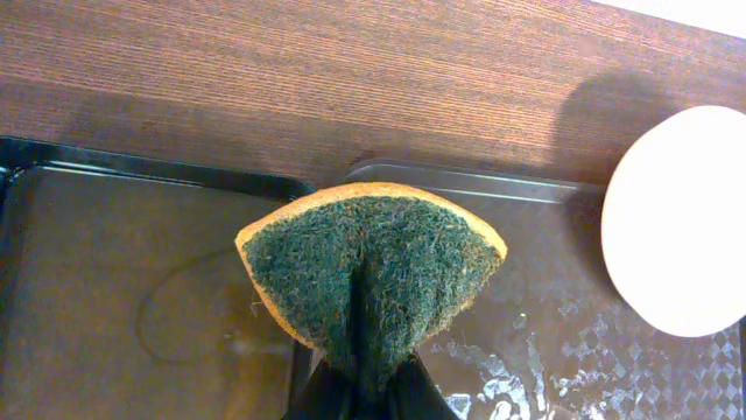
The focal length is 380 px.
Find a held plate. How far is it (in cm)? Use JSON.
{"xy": [682, 223], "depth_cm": 33.4}
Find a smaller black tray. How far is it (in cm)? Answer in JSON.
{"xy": [117, 292], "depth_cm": 22.7}
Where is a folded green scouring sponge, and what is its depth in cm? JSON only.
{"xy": [373, 274], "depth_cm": 7.8}
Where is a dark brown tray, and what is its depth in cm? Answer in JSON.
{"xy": [560, 338], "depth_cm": 30.2}
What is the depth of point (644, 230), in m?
0.321
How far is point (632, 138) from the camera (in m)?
0.345
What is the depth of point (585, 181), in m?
0.326
